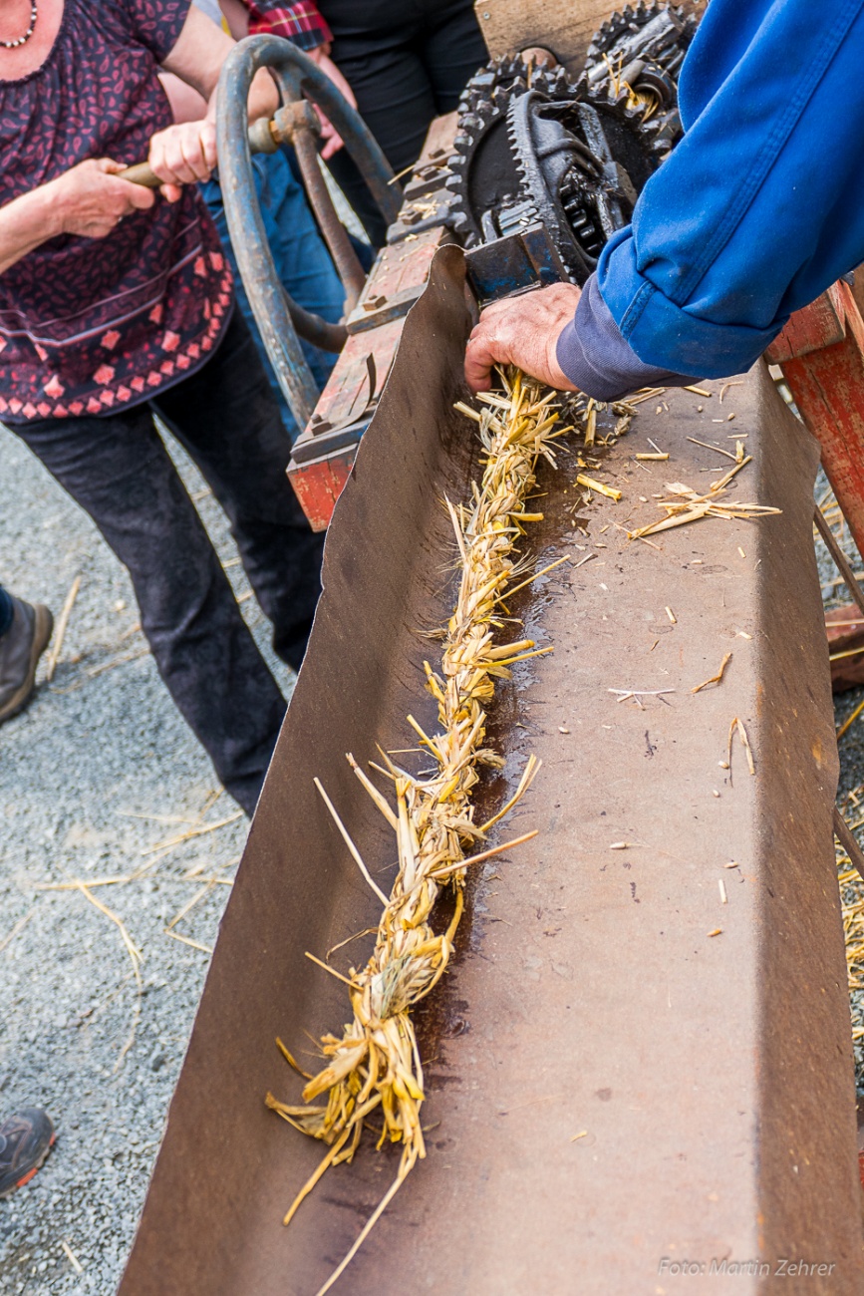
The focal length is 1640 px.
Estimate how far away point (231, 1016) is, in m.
1.106
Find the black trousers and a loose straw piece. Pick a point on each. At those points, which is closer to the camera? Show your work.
Black trousers: pixel (186, 552), depth: about 200.8 cm
Loose straw piece: pixel (350, 843), depth: about 123.2 cm
Compare the depths: 123.2 < 200.8
Answer: loose straw piece
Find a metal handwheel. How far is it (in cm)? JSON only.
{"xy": [247, 207], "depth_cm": 172.6}
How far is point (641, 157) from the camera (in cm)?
184.1
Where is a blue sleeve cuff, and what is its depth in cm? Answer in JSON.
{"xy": [605, 354], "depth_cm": 140.2}
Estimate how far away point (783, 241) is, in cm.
117.1
